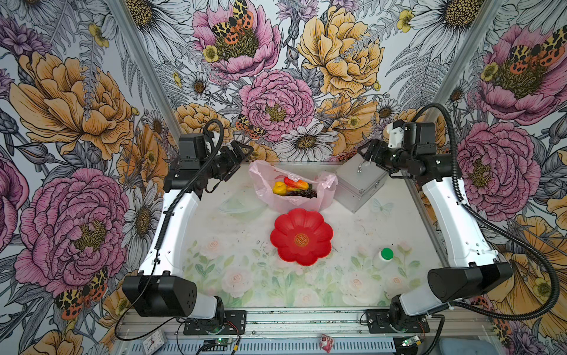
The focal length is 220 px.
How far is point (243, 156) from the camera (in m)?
0.64
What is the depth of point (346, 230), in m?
0.99
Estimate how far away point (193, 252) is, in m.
0.92
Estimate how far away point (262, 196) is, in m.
0.82
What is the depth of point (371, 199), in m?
1.09
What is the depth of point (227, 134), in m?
1.14
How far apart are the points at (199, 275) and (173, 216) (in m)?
0.49
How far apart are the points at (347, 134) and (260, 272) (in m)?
0.78
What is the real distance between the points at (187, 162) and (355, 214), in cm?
76.6
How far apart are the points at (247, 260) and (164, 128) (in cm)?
70.1
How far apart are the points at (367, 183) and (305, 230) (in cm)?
33.5
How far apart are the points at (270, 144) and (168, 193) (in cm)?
75.6
